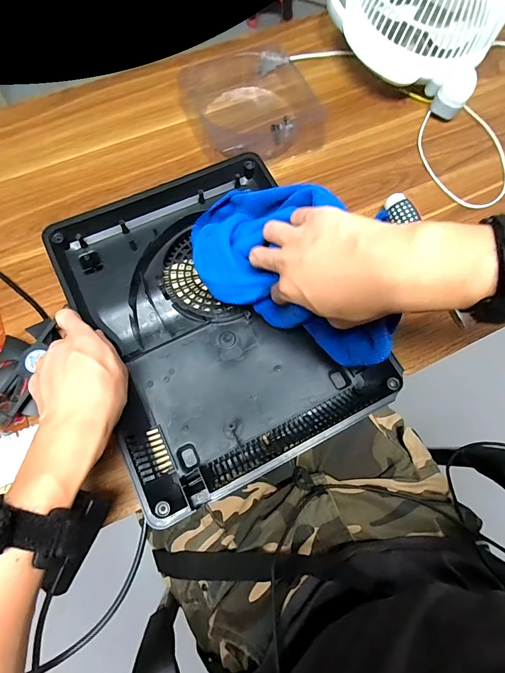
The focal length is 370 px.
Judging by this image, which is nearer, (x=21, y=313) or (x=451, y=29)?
(x=21, y=313)

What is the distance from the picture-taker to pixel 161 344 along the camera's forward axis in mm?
413

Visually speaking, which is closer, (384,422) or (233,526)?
(233,526)

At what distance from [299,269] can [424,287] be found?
90 millimetres

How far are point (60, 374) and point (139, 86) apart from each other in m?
0.497

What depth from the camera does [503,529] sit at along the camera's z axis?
51.7 centimetres

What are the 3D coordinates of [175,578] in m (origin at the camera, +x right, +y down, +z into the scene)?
(-0.110, 0.346, 0.522)

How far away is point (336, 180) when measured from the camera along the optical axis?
53.2 centimetres

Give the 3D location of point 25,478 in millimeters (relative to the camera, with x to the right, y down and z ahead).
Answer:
(-157, 99, 254)

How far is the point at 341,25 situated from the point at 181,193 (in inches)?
15.01

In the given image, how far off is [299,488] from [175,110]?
0.596 meters

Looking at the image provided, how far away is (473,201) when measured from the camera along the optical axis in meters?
0.521

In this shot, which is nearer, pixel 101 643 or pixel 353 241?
pixel 353 241

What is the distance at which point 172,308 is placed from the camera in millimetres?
420

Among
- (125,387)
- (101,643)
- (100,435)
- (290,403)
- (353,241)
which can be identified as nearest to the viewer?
(353,241)

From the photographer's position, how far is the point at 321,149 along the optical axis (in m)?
0.537

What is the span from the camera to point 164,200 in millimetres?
465

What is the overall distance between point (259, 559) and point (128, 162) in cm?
58.5

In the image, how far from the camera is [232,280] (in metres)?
0.366

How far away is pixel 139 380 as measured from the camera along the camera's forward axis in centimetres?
39.4

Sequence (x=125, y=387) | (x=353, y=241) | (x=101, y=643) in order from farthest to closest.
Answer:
(x=101, y=643) > (x=125, y=387) > (x=353, y=241)

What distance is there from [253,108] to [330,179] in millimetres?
161

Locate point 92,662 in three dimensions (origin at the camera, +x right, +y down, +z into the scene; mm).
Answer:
(-209, 426, 477)
